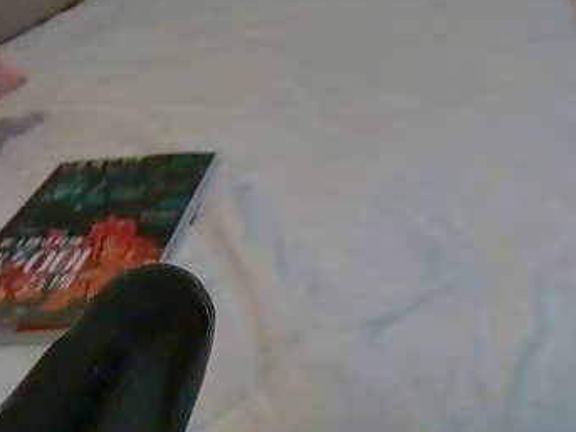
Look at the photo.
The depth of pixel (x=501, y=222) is 44.4 cm.
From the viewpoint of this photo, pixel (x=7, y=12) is 101.8 cm away.
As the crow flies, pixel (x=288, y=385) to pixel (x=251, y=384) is 2.1 cm.
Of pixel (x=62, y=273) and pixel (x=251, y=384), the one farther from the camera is pixel (x=62, y=273).
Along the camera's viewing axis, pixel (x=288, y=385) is 37.4 cm out.
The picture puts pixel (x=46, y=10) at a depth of 109.9 cm.
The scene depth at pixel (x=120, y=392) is 7.2 cm.
